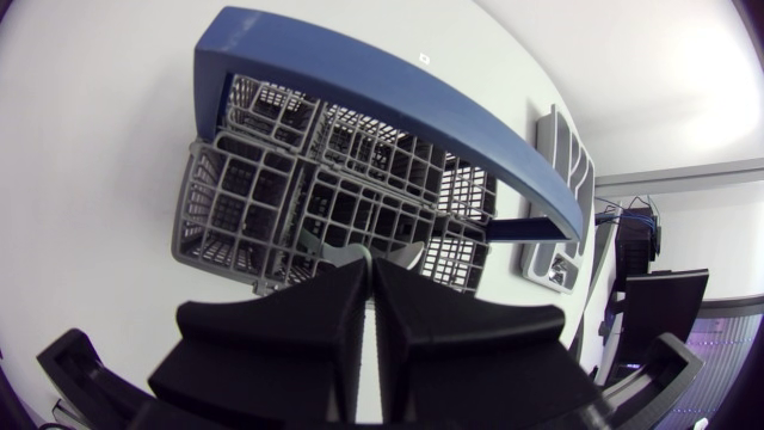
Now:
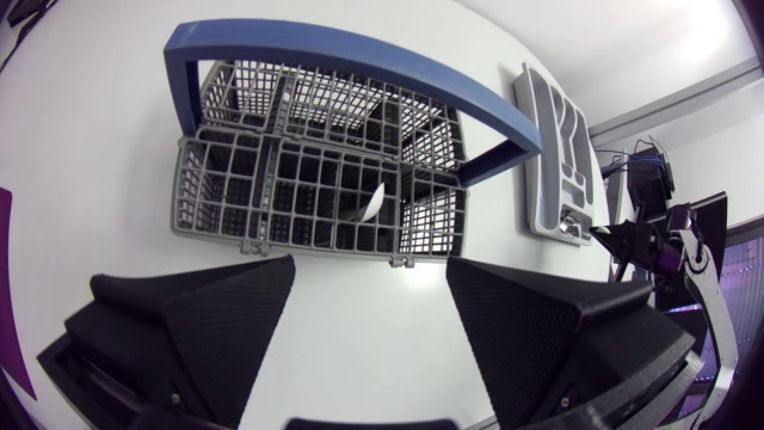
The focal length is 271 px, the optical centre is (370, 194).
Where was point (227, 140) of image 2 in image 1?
[251, 155]
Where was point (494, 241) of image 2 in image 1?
[489, 286]
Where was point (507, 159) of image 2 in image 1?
[545, 237]
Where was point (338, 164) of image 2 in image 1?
[374, 205]
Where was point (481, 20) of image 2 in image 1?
[519, 50]
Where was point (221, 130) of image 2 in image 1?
[246, 141]
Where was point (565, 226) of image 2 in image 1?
[553, 273]
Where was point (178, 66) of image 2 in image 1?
[213, 74]
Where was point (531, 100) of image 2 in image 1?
[553, 145]
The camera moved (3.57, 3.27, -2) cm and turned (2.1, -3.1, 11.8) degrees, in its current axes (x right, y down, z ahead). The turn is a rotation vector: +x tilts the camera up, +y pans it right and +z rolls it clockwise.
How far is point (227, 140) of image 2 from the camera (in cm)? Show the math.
Match in image 1: (251, 155)
Lens distortion: too large to triangulate
Estimated depth: about 16.1 cm
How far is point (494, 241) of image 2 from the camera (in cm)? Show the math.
Match in image 1: (489, 286)
Lens distortion: too large to triangulate
Estimated depth: about 38.5 cm
